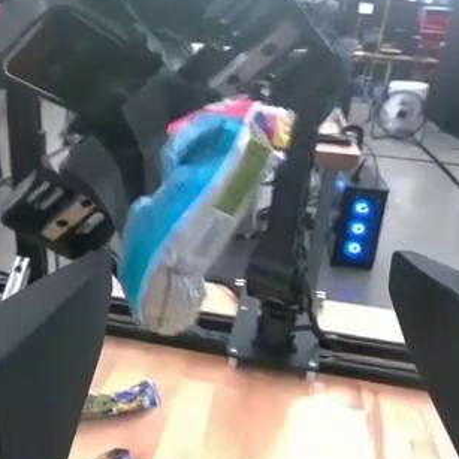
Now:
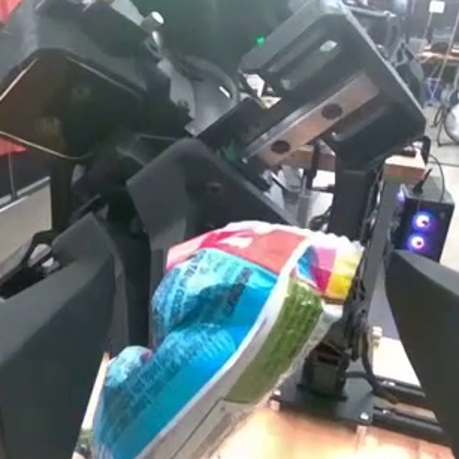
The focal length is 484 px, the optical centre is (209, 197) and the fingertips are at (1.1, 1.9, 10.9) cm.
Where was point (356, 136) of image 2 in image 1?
[288, 73]
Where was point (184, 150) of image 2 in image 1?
[163, 79]
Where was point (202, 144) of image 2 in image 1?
[176, 75]
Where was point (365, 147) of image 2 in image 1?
[296, 83]
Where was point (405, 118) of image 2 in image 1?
[324, 60]
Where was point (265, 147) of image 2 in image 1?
[221, 80]
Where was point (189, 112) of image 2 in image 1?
[162, 58]
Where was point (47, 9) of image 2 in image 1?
out of view
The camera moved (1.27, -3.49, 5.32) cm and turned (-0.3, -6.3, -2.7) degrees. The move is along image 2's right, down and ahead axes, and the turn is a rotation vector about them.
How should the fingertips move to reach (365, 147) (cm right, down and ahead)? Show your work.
Same point in image 1: (296, 83)
Lens distortion: small
Corrected for the turn = (296, 83) rotated by (0.3, 6.3, 2.7) degrees = (358, 83)
Disparity in y = 83 - 147 = -64 px
Pixels from centre = 83 - 197 = -114 px
Depth = (focal length * move down - pixels from centre * move ahead) / disparity = (484 * (-3.49) - (-114) * 5.32) / (-64) = (-1689.16 - (-606.48)) / (-64) = -1082.68 / (-64) = 16.9 cm
Right of the camera = (x - centre x) * depth / focal length = (365 - 209) * 16.9 / 484 = 5.4 cm
Down from the camera = (y - centre y) * depth / focal length = (147 - 197) * 16.9 / 484 = -1.7 cm
Offset = (right, down, depth) - fingertips = (5.4, -1.7, 16.9) - (1.1, 1.9, 10.9) = (4.3, -3.6, 6.0) cm
Between the fingers? no
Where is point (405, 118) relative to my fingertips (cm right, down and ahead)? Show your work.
Same point in image 1: (324, 60)
Lens distortion: small
Corrected for the turn = (324, 60) rotated by (0.3, 6.3, 2.7) degrees = (389, 60)
Disparity in y = 60 - 118 = -58 px
Pixels from centre = 60 - 197 = -137 px
Depth = (focal length * move down - pixels from centre * move ahead) / disparity = (484 * (-3.49) - (-137) * 5.32) / (-58) = (-1689.16 - (-728.84)) / (-58) = -960.32 / (-58) = 16.6 cm
Right of the camera = (x - centre x) * depth / focal length = (405 - 209) * 16.6 / 484 = 6.7 cm
Down from the camera = (y - centre y) * depth / focal length = (118 - 197) * 16.6 / 484 = -2.7 cm
Offset = (right, down, depth) - fingertips = (6.7, -2.7, 16.6) - (1.1, 1.9, 10.9) = (5.6, -4.6, 5.7) cm
Between the fingers? no
